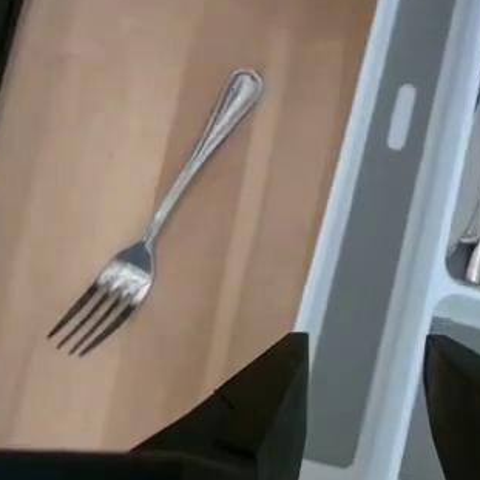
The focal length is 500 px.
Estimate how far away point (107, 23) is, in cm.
29.8
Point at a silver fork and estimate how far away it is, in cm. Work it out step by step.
Location: (114, 295)
Opposite edges: (71, 352), (261, 82)
Size in the image = sqrt((261 - 71)^2 + (352 - 82)^2) = 330 px
Real size: about 19.1 cm
Distance = focal length * real size / size in the image = 500 * 19.1 / 330 = 28.9 cm
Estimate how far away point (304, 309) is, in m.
0.276
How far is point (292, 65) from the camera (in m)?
0.306
